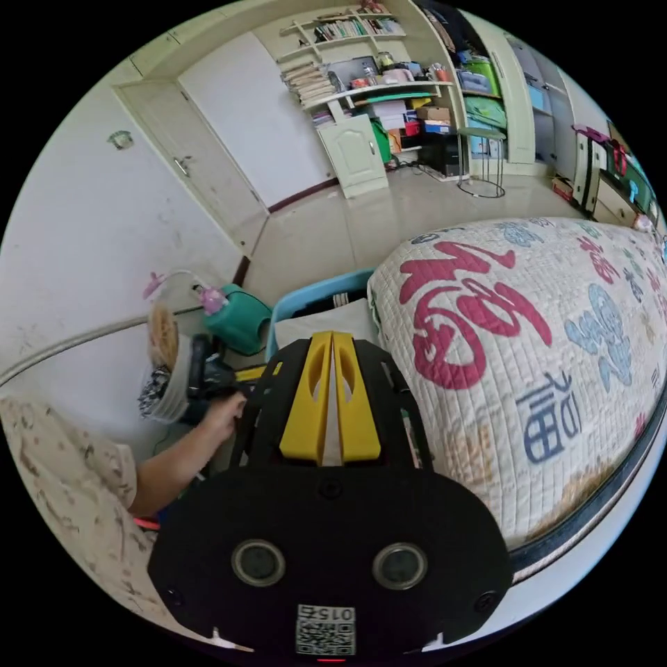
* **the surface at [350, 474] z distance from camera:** 4.9 centimeters.
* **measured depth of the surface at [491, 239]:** 24.7 centimeters.
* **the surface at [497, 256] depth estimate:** 22.5 centimeters.
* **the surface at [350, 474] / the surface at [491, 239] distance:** 40.4 centimeters.
